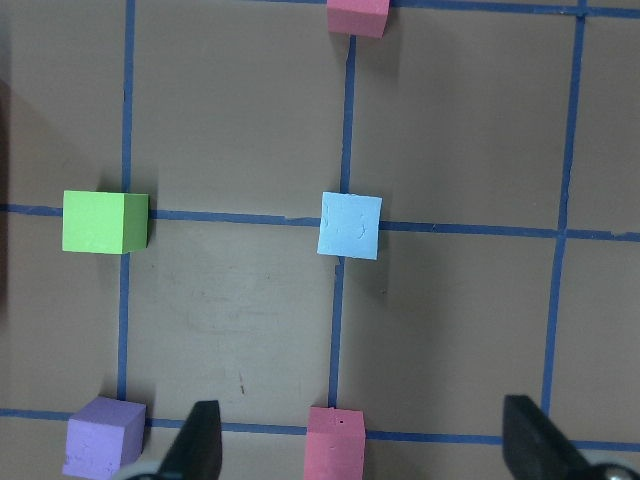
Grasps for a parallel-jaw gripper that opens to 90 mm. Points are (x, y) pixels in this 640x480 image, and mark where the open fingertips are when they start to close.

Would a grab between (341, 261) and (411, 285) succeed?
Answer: No

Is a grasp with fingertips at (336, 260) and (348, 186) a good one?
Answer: Yes

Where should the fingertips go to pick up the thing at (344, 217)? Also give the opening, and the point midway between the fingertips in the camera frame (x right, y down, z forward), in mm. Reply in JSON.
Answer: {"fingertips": [[312, 221], [385, 228]], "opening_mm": 78, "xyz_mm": [26, -15, 488]}

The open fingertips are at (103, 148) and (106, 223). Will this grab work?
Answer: No

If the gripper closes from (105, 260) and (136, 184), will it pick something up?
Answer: Yes

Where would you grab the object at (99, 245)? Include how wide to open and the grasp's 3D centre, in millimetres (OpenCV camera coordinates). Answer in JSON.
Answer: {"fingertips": [[105, 258], [112, 184]], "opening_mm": 80, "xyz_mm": [-230, -19, 494]}

